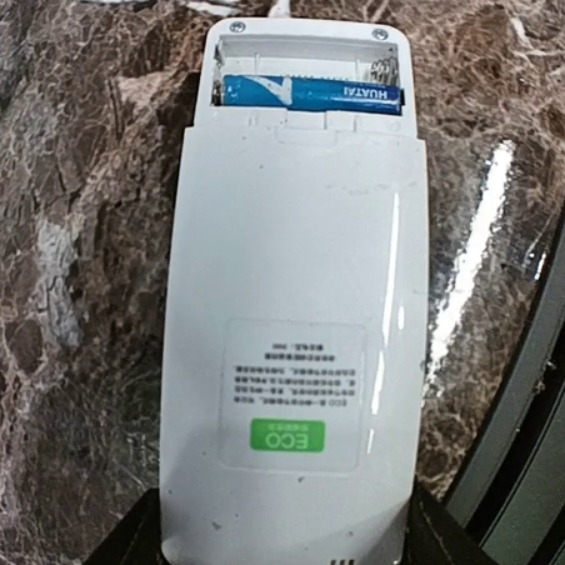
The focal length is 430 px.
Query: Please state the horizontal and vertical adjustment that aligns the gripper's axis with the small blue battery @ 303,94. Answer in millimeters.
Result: Right 4 mm, then up 88 mm.
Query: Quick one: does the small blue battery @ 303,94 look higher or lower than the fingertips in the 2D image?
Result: Higher.
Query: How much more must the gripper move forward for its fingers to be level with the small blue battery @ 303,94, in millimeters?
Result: About 36 mm.
